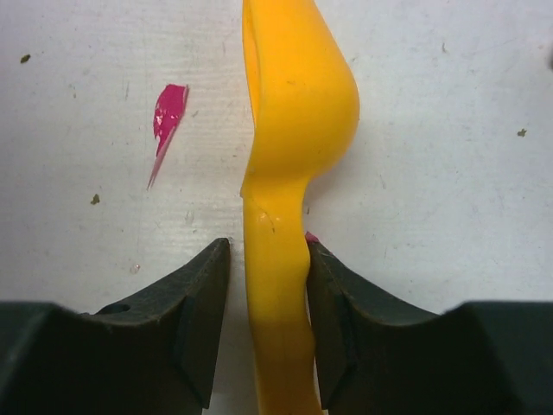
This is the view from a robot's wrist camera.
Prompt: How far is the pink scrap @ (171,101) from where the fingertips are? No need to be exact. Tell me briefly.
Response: 87 millimeters, roughly.

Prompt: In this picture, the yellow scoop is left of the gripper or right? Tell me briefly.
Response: Going by the photo, right.

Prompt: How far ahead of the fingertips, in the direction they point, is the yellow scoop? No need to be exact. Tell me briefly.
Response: 20 millimeters forward.

